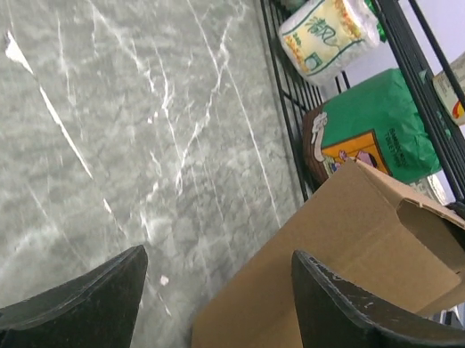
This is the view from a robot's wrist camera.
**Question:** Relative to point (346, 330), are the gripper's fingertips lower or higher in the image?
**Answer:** higher

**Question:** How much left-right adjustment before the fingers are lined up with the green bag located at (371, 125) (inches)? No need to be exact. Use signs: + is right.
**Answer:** 5

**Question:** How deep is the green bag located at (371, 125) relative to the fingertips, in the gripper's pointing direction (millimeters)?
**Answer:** 195

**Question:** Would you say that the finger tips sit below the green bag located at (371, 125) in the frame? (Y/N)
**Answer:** Y

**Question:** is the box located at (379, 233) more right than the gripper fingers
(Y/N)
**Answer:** Y

